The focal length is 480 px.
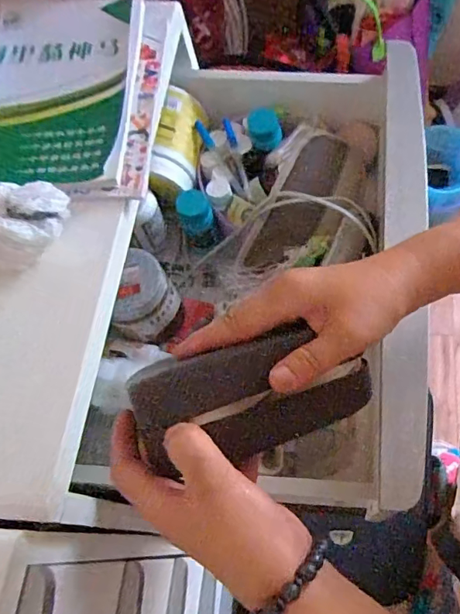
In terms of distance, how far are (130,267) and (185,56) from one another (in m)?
0.296

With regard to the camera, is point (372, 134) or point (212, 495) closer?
point (212, 495)

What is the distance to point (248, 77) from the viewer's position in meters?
0.659

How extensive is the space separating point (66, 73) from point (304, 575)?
22.15 inches

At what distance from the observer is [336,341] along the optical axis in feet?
0.951

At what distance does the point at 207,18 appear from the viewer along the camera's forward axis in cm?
125.5

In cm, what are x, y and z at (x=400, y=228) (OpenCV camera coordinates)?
(52.7, -22.6, 141.6)

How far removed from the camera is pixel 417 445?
0.378 m

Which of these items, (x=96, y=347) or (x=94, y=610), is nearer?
(x=96, y=347)

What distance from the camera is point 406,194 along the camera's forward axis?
1.381 metres

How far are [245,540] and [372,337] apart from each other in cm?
13.9

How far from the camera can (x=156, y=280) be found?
1.838 ft

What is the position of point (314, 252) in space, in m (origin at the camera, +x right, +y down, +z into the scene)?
(0.102, -0.057, 0.545)

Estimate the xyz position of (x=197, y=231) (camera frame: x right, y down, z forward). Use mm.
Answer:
(-29, -87, 633)

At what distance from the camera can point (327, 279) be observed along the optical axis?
30.0cm

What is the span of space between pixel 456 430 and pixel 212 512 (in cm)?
121.4

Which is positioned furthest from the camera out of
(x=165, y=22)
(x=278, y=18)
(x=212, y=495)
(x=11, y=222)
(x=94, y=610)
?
(x=278, y=18)

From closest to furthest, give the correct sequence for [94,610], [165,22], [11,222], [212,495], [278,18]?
[212,495]
[11,222]
[165,22]
[94,610]
[278,18]

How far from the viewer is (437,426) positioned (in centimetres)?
126.8

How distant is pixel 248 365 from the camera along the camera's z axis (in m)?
0.297

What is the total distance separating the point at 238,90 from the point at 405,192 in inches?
34.03

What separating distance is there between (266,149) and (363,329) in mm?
418
